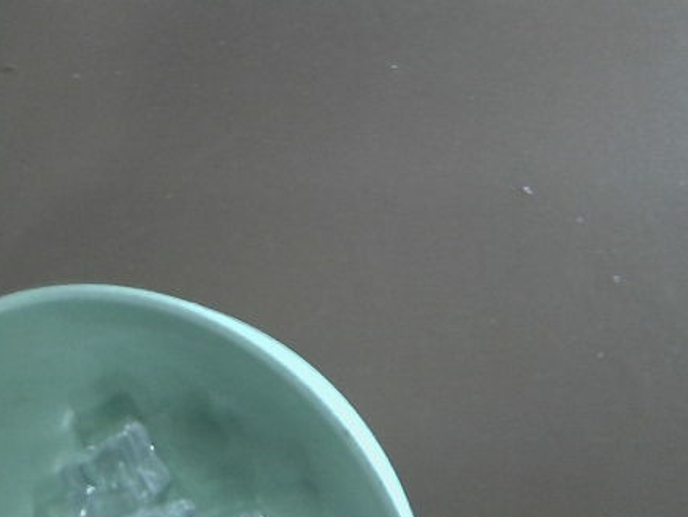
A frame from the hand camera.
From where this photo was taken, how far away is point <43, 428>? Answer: roughly 7.7 in
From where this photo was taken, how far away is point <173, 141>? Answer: roughly 9.7 in
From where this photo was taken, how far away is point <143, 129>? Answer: roughly 9.8 in
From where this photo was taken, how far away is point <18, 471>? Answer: roughly 7.8 in
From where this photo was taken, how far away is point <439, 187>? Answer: roughly 9.5 in
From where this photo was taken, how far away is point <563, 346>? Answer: roughly 9.3 in
